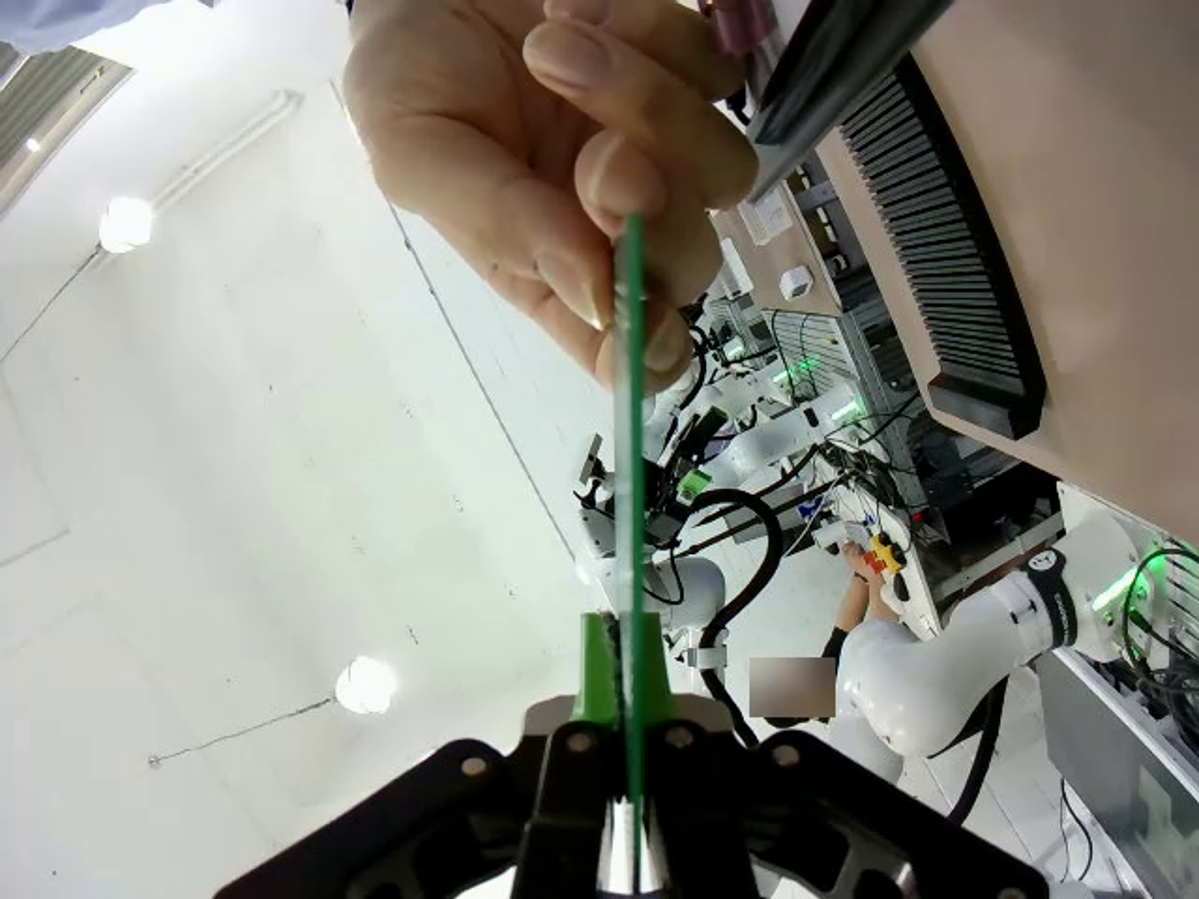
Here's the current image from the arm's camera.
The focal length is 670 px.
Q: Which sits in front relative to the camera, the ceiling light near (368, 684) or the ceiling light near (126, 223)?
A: ceiling light near (126, 223)
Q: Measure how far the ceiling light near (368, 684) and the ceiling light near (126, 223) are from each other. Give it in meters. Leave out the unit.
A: 3.001
